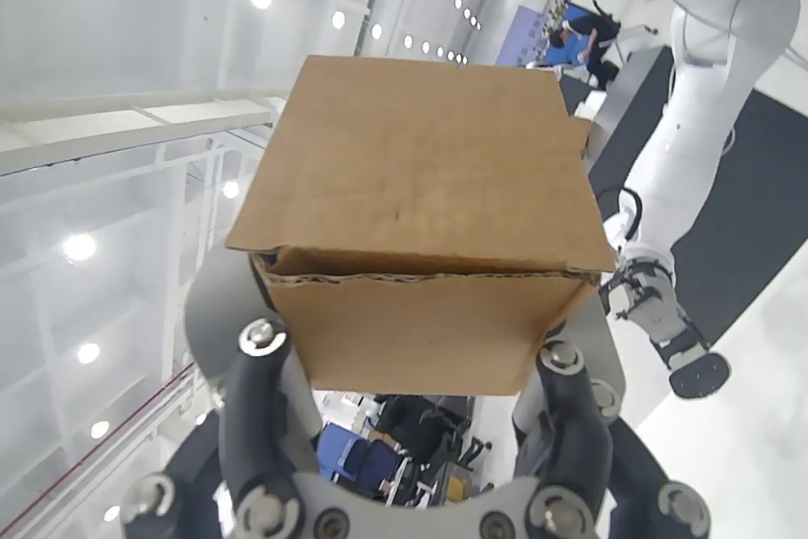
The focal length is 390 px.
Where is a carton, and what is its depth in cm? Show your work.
Pixel: (419, 203)
Opposite edges: (235, 221), (604, 231)
Span in pixels = sqrt((604 - 235)**2 + (231 - 221)**2) = 369 px
Physical span ~ 8.0 cm
Depth = focal length * physical span / span in pixels = 390 * 8.0 / 369 = 8.5 cm
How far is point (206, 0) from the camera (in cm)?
542.0
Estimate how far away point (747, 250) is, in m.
1.093
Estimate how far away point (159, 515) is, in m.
0.069
